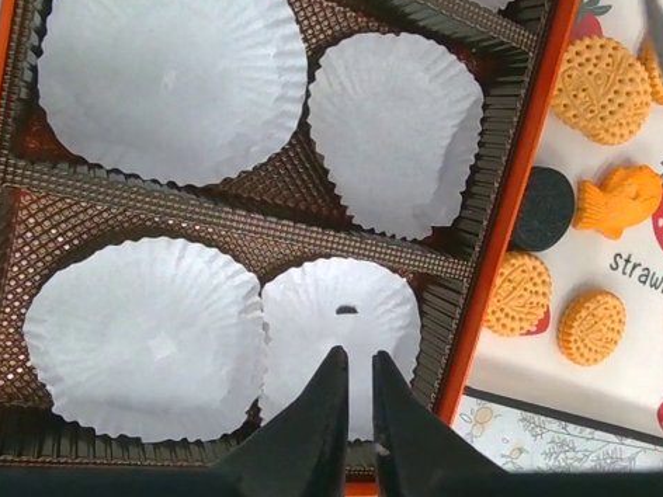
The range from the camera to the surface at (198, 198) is 9 in.
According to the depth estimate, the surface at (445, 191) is 12 in from the camera.
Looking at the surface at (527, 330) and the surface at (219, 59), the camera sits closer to the surface at (219, 59).
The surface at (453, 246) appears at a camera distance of 11 in.
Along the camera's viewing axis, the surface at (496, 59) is 11 in out.
